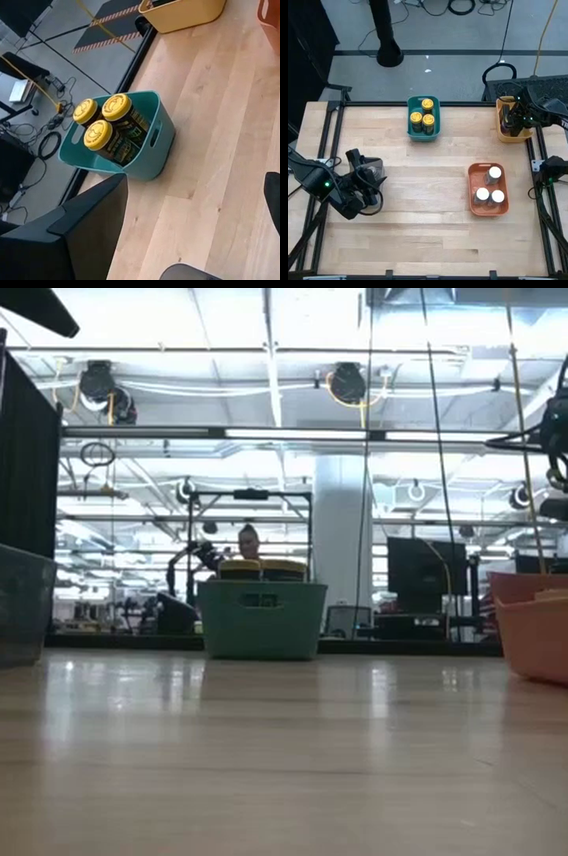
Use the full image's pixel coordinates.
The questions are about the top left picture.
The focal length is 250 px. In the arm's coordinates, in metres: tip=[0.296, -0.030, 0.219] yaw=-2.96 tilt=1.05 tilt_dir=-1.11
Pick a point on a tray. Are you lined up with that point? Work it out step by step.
Tray: pixel (151, 152)
Spot straight below the gripper: (271, 271)
Offset right in the image ≈ -0.131 m
Offset up in the image ≈ 0.168 m
Image right, in the arm's axes = (cos(yaw), sin(yaw)) = (cos(-2.96), sin(-2.96)) = (-0.984, -0.181)
Image up, in the arm's axes = (-sin(yaw), cos(yaw)) = (0.181, -0.984)
Move = offset right × image right + offset up × image up = -0.131 × (-0.984, -0.181) + 0.168 × (0.181, -0.984) = (0.159, -0.142) m
Target = tip + move = (0.296, -0.030) + (0.159, -0.142) = (0.455, -0.172) m
Distance to move = √(0.159² + (-0.142)²) = 0.213 m
Lined up (within 0.02 m)? 0.213 ≥ 0.02, so no
